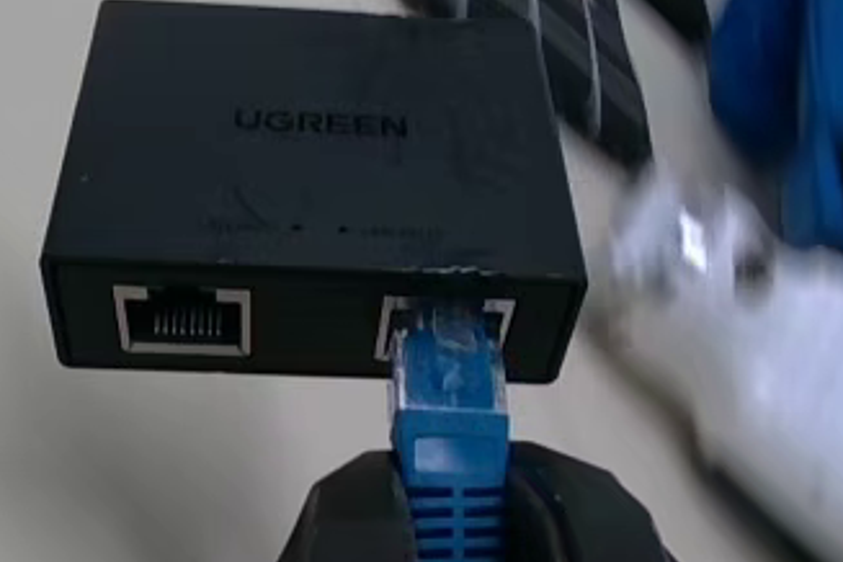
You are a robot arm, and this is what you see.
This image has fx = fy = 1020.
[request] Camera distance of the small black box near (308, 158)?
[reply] approx. 11.4 centimetres
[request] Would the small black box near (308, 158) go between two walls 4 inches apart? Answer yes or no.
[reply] yes
